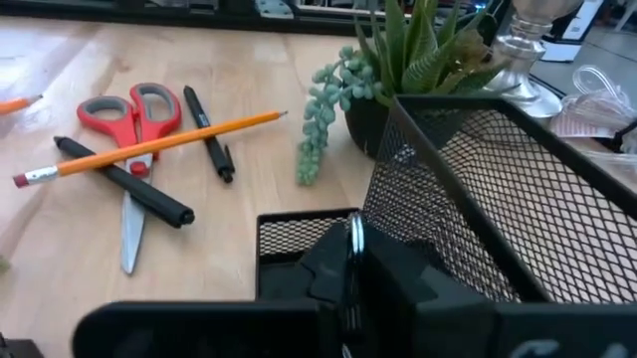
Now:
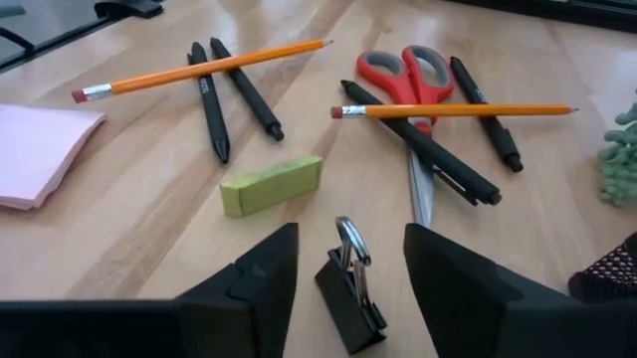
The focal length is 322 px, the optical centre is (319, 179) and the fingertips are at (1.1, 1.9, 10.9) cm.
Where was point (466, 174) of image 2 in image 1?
[164, 203]
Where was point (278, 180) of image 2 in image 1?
out of view
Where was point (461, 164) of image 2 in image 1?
[161, 194]
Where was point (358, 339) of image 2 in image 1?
out of view
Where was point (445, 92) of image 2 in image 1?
[169, 125]
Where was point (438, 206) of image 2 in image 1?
[150, 238]
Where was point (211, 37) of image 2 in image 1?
out of view
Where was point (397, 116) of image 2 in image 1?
[103, 165]
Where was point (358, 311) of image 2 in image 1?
out of view
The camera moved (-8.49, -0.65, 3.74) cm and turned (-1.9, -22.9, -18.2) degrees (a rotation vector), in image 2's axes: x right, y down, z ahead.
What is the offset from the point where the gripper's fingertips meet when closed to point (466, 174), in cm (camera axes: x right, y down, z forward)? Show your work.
In image 1: (164, 203)
Lens distortion: small
Corrected for the turn = (164, 203) rotated by (1.9, 22.9, 18.2) degrees = (303, 165)
Disparity in x = 303 − 466 = -163 px
Pixels from centre = 303 − 319 = -16 px
Depth = (focal length × move right − pixels from centre × move ahead) ÷ disparity = (322 × (-8.49) − (-16) × 3.74) ÷ (-163) = (-2733.78 − (-59.84)) ÷ (-163) = -2673.94 ÷ (-163) = 16.4 cm
Right of the camera = (x − centre x) × depth ÷ focal length = (466 − 319) × 16.4 ÷ 322 = 7.5 cm
Down from the camera = (y − centre y) × depth ÷ focal length = (174 − 179) × 16.4 ÷ 322 = -0.3 cm
Offset = (right, down, depth) − fingertips = (7.5, -0.3, 16.4) − (1.1, 1.9, 10.9) = (6.4, -2.2, 5.5) cm
Between the fingers? no
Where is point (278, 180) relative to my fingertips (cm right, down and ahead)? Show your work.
In image 1: out of view, so can't triangulate
Depth ≈ 14.7 cm
Right of the camera = (x − centre x) × depth ÷ focal length = (278 − 319) × 14.7 ÷ 322 = -1.9 cm
Down from the camera = (y − centre y) × depth ÷ focal length = (180 − 179) × 14.7 ÷ 322 = 0.0 cm
Offset = (right, down, depth) − fingertips = (-1.9, 0.0, 14.7) − (1.1, 1.9, 10.9) = (-3.0, -1.9, 3.8) cm
Between the fingers? no
